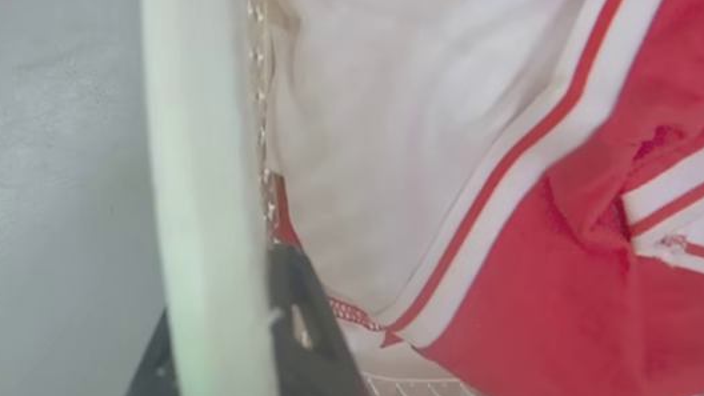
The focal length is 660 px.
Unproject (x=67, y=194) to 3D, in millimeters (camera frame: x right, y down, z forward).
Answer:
(-126, -2, 277)

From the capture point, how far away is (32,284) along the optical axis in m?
0.278

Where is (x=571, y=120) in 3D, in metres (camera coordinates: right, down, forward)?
(0.070, -0.025, 0.224)

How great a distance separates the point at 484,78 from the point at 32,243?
20.1cm

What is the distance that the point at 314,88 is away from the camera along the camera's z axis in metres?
0.232

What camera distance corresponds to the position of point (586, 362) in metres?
0.245

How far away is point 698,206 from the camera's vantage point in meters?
0.239

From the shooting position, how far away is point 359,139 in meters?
0.232

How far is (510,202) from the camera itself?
8.96 inches

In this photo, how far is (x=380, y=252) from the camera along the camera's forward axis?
0.231 meters

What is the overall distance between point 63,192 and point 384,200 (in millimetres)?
146

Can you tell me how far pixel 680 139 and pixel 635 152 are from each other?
0.70 inches

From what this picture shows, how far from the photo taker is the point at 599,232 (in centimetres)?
23.8

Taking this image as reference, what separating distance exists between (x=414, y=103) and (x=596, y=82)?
5.7 cm

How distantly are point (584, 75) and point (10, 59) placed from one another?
0.751 feet

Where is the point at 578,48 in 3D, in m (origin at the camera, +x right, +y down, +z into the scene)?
(0.070, -0.047, 0.218)

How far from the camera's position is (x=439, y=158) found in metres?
0.228

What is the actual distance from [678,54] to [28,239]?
0.857ft
